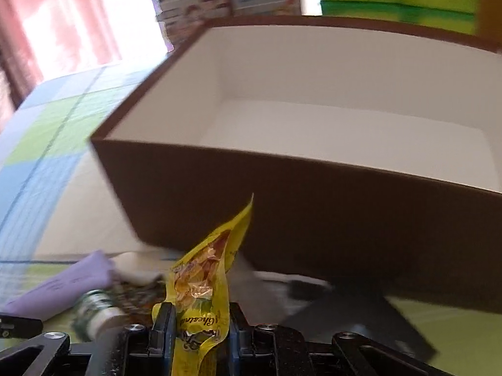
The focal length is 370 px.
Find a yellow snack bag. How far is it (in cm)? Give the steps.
Location: (198, 292)
Opposite edges: (165, 298), (228, 310)
Apparent size = sqrt((228 - 165)^2 + (310 - 298)^2) = 64 px
Real size ≈ 2.1 cm
Depth = focal length * real size / apparent size = 370 * 2.1 / 64 = 12.1 cm
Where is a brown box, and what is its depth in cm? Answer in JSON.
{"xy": [396, 155], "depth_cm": 33.6}
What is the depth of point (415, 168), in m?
0.32
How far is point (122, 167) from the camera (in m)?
0.25
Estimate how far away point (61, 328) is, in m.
0.29
